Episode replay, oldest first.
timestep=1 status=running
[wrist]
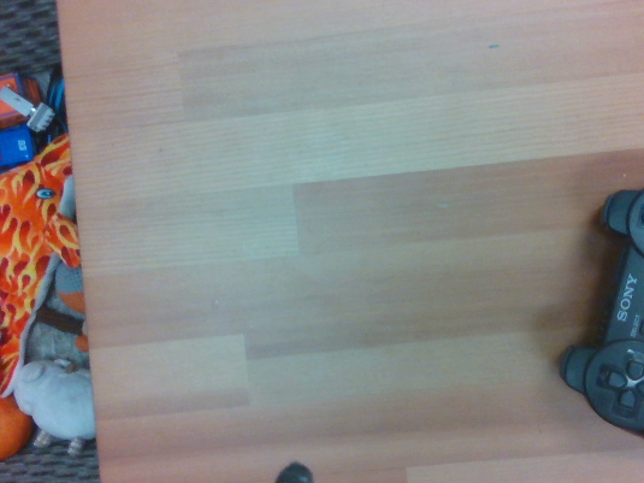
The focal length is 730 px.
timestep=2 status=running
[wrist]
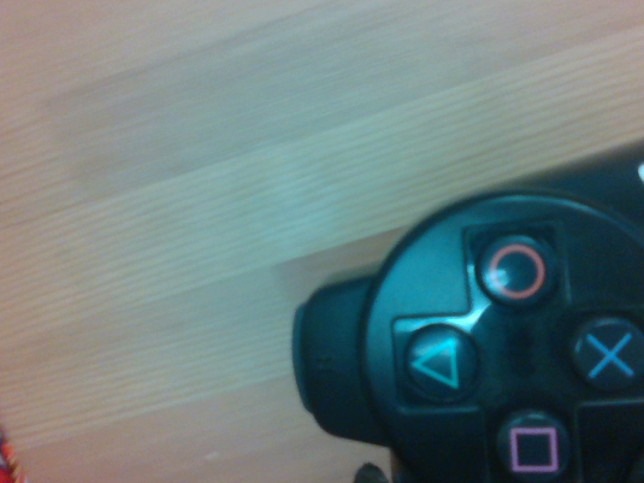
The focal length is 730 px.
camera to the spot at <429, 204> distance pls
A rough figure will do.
27cm.
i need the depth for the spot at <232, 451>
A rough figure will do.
29cm.
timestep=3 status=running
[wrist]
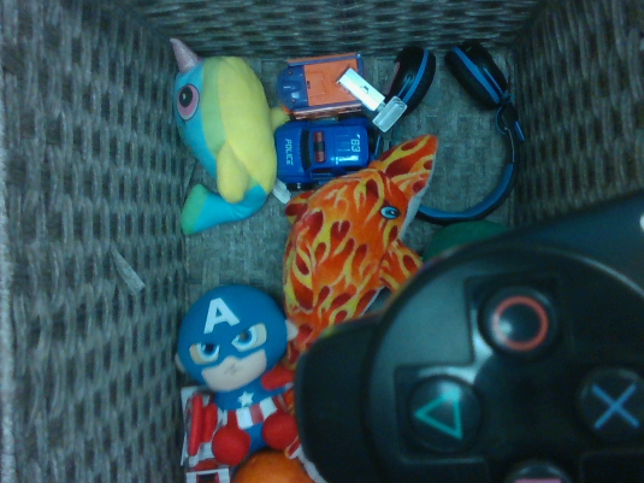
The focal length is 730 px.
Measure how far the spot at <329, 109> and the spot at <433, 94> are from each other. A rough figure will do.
7cm.
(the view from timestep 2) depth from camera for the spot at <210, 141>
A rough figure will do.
27cm.
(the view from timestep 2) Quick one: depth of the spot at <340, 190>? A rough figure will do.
27cm.
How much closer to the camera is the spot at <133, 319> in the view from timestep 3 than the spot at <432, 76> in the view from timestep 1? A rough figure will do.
6cm.
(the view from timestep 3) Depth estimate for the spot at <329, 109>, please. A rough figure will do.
42cm.
